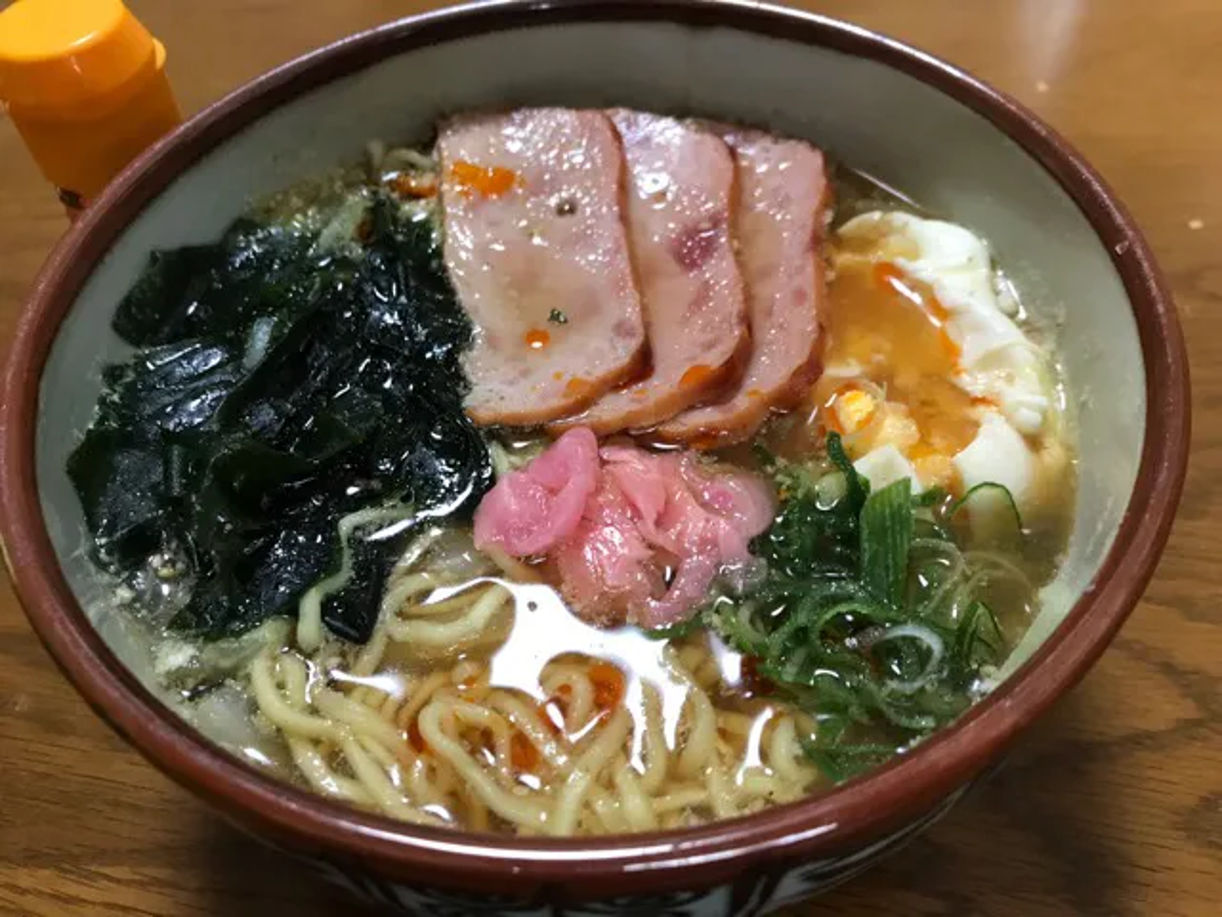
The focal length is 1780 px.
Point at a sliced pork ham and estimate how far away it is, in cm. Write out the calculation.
Location: (680, 270)
Edge pixels: (673, 415), (680, 121)
Apparent size = sqrt((680 - 673)**2 + (415 - 121)**2) = 294 px
Real size ~ 5.6 cm
Depth = focal length * real size / apparent size = 1780 * 5.6 / 294 = 33.9 cm
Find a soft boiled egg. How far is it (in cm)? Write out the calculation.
Location: (932, 362)
Edge pixels: (863, 216), (997, 507)
Apparent size = sqrt((997 - 863)**2 + (507 - 216)**2) = 320 px
Real size ~ 6.0 cm
Depth = focal length * real size / apparent size = 1780 * 6.0 / 320 = 33.4 cm
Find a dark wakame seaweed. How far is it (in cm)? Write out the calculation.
Location: (279, 417)
Edge pixels: (134, 574), (432, 226)
Apparent size = sqrt((432 - 134)**2 + (574 - 226)**2) = 458 px
Real size ~ 8.3 cm
Depth = focal length * real size / apparent size = 1780 * 8.3 / 458 = 32.3 cm
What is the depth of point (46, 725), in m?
0.313
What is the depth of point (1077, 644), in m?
0.257
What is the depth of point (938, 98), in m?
0.337
